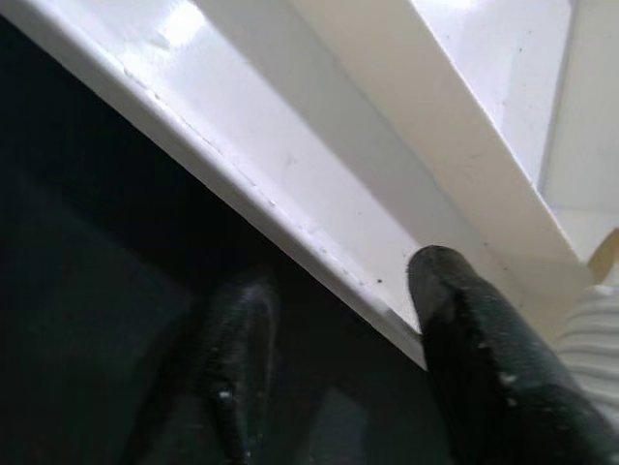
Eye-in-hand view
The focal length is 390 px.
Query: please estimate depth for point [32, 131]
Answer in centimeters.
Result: 8.3
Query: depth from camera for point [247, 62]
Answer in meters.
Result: 0.111
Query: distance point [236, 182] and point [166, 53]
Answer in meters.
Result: 0.039
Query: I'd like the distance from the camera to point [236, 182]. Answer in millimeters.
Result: 93
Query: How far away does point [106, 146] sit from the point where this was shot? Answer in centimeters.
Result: 9.0
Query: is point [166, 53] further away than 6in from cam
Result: no
